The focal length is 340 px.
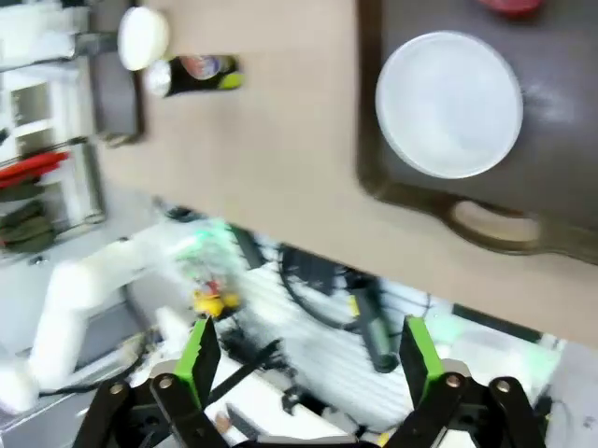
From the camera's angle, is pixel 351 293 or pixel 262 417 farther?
pixel 262 417

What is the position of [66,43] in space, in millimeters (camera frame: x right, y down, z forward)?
(-2688, -2140, 2737)

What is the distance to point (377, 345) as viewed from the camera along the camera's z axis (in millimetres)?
572

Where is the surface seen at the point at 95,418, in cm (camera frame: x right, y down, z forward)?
(-5.9, 5.3, 7.3)

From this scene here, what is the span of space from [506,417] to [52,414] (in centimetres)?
373.9

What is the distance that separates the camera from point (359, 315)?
0.568 meters

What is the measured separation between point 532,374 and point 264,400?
2.396ft

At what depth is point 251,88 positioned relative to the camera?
16.13 inches

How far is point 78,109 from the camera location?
3.112 metres

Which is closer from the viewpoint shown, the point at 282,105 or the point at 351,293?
the point at 282,105

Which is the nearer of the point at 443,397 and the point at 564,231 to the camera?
the point at 443,397

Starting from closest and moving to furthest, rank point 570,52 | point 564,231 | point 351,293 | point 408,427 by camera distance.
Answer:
point 408,427 < point 570,52 < point 564,231 < point 351,293

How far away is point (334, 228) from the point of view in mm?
410

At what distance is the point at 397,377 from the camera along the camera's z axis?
0.633 meters

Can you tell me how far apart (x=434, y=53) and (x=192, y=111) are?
0.384 m

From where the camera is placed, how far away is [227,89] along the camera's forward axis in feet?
1.333

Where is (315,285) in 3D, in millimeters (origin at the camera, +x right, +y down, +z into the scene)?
(23, 105, 664)

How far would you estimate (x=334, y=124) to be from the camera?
35.8cm

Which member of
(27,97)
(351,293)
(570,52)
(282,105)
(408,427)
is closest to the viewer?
(408,427)

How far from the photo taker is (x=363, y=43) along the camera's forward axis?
278mm

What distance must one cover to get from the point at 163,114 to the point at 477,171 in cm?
52.9

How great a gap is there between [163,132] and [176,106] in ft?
0.236

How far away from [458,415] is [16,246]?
4074 millimetres
